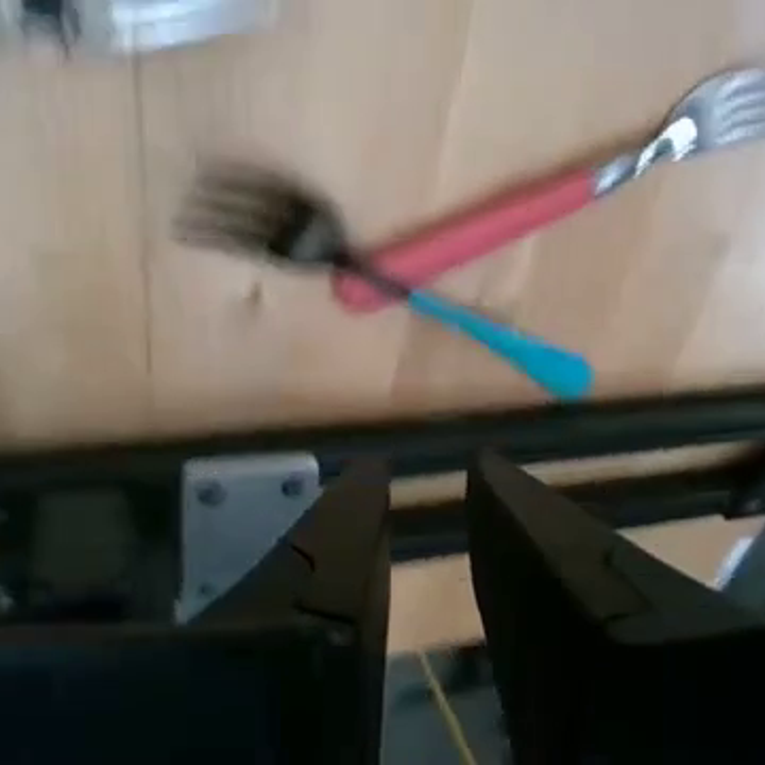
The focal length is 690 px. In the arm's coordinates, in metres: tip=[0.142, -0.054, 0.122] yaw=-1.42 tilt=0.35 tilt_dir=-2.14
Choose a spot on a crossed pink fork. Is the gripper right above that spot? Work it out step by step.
Crossed pink fork: pixel (530, 209)
Going straight down, the gripper lands at: (275, 209)
Gap right in the image ≈ 0.087 m
Gap up in the image ≈ -0.007 m
Image right, in the arm's axes = (cos(yaw), sin(yaw)) = (cos(-1.42), sin(-1.42)) = (0.150, -0.989)
Image up, in the arm's axes = (-sin(yaw), cos(yaw)) = (0.989, 0.150)
Move = gap right · image right + gap up · image up = 0.087 · (0.150, -0.989) + (-0.007) · (0.989, 0.150) = (0.006, -0.087) m
Goal = tip + move = (0.142, -0.054) + (0.006, -0.087) = (0.148, -0.141) m
Length of the move = √(0.006² + (-0.087)²) = 0.087 m
Lined up (within 0.02 m)? 0.087 ≥ 0.02, so no
